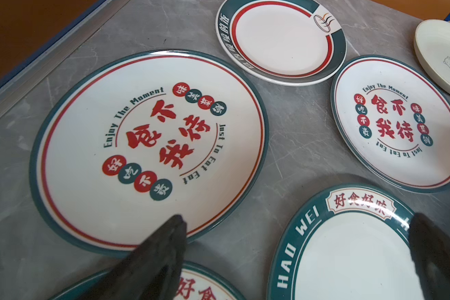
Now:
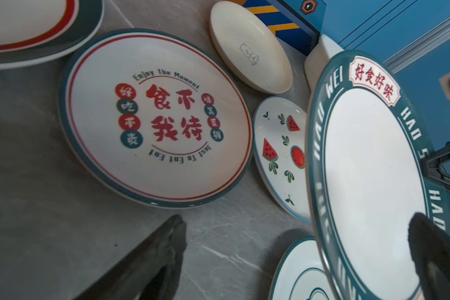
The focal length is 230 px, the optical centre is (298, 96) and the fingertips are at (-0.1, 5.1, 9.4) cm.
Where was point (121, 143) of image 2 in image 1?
[360, 133]
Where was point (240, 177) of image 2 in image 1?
out of view
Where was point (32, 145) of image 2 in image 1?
[320, 127]
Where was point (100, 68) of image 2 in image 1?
[346, 84]
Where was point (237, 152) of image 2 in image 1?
[448, 159]
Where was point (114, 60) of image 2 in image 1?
[352, 78]
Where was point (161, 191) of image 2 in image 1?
[387, 172]
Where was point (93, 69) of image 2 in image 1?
[343, 84]
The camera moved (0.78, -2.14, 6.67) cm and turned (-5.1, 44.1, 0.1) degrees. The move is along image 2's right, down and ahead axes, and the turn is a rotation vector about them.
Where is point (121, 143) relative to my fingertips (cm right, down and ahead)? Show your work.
Same point in image 1: (360, 133)
Lens distortion: small
Corrected for the turn = (360, 133) rotated by (5.1, -44.1, -0.1) degrees = (171, 114)
Disparity in x = 171 - 121 = 50 px
Pixels from centre = 171 - 298 = -127 px
Depth = (focal length * move right - pixels from centre * move ahead) / disparity = (230 * 0.78 - (-127) * 6.67) / 50 = (179.4 - (-847.09)) / 50 = 1026.49 / 50 = 20.5 cm
Right of the camera ≈ -15.7 cm
Down from the camera ≈ 4.0 cm
Offset = (right, down, depth) - fingertips = (-15.7, 4.0, 20.5) - (-0.1, 5.1, 9.4) = (-15.6, -1.1, 11.1) cm
Would closing now pinch that exact spot? no
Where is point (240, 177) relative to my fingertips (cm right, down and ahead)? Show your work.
Same point in image 1: out of view, so can't triangulate
Depth ≈ 27.0 cm
Right of the camera ≈ -6.8 cm
Down from the camera ≈ 8.9 cm
Offset = (right, down, depth) - fingertips = (-6.8, 8.9, 27.0) - (-0.1, 5.1, 9.4) = (-6.7, 3.8, 17.6) cm
Would closing now pinch that exact spot? no
